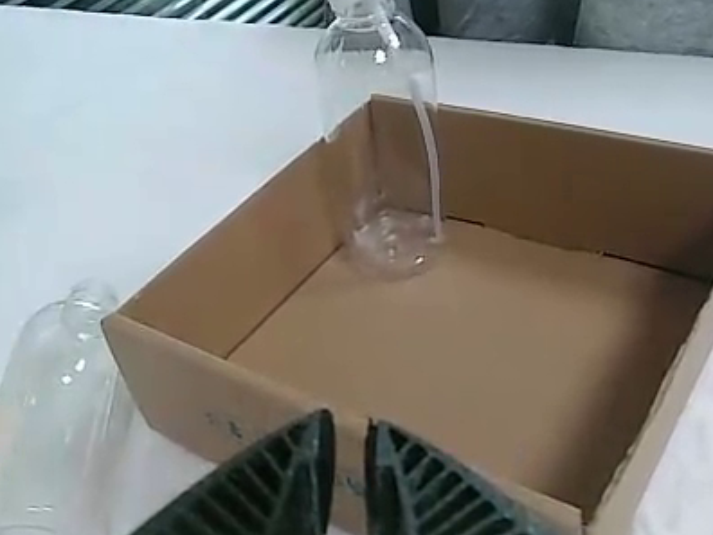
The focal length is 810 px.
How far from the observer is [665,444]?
0.783 ft

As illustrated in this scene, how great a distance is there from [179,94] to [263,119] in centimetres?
6.8

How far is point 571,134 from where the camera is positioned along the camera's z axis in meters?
0.285

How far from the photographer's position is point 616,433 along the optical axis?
0.253 metres

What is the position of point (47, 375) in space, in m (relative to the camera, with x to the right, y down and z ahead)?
(-0.116, 0.041, 0.308)

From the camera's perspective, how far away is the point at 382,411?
272mm

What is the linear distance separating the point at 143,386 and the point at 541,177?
0.528ft

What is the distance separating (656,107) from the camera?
404mm

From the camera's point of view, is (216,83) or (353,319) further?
(216,83)

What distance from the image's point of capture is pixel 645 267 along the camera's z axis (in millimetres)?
309

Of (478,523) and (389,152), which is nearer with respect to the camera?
(478,523)

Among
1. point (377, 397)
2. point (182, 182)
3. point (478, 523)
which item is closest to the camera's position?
point (478, 523)

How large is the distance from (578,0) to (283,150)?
0.625 feet

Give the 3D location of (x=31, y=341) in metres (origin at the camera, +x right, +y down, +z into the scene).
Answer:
(-0.127, 0.029, 0.324)

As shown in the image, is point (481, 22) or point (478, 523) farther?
point (481, 22)

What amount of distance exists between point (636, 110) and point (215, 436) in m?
0.272

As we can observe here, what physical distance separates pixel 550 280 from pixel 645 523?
4.32 inches

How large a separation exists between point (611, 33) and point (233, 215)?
26.0cm

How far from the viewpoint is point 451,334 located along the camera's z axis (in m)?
0.297

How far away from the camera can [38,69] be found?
542 millimetres

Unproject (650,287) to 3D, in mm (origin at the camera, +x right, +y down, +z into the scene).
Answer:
(111, 7, 301)

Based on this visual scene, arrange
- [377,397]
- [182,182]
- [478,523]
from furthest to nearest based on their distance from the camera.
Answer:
[182,182] > [377,397] > [478,523]

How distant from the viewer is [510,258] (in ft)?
1.066
